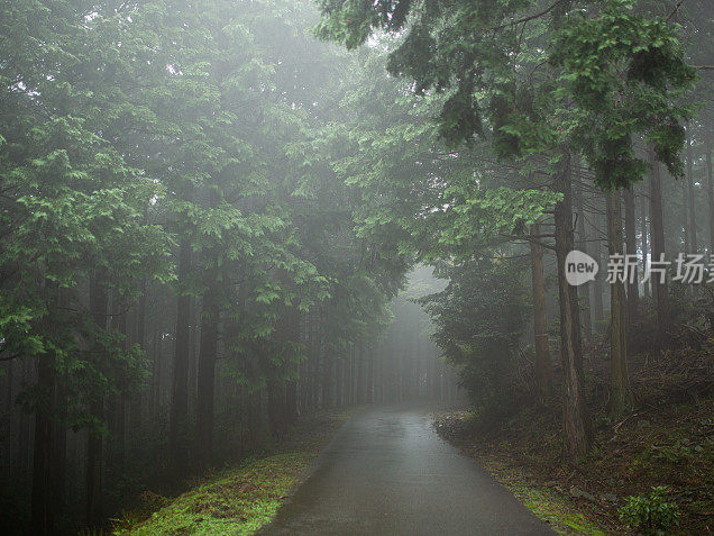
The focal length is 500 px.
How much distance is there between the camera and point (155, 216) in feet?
49.3

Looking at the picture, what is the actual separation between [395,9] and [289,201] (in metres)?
11.8

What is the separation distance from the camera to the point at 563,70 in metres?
9.79

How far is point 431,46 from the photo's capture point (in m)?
7.06

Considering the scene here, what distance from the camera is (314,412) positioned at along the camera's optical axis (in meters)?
28.9

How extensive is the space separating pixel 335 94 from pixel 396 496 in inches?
589

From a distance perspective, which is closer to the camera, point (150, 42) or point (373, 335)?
point (150, 42)

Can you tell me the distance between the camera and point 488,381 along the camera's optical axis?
15.8m

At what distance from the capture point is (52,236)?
859 centimetres

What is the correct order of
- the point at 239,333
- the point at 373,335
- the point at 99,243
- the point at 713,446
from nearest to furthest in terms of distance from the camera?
the point at 713,446 < the point at 99,243 < the point at 239,333 < the point at 373,335

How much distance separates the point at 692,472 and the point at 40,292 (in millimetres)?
11596

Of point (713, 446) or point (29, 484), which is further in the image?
point (29, 484)

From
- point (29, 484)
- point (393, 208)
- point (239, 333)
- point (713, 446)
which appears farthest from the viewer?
point (29, 484)

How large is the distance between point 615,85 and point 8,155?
33.9ft

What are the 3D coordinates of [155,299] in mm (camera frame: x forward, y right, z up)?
(19647, -7933, -1240)

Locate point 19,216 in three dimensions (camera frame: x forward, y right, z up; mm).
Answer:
(9654, -6500, 995)

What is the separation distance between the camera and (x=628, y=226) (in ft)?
46.4

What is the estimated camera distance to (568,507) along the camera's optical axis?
24.6ft

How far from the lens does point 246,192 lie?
1412cm

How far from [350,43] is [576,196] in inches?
412

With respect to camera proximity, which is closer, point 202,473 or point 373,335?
point 202,473

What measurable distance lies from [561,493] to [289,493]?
181 inches

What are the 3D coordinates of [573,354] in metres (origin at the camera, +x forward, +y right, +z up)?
(10.21, 4.49, -1.80)
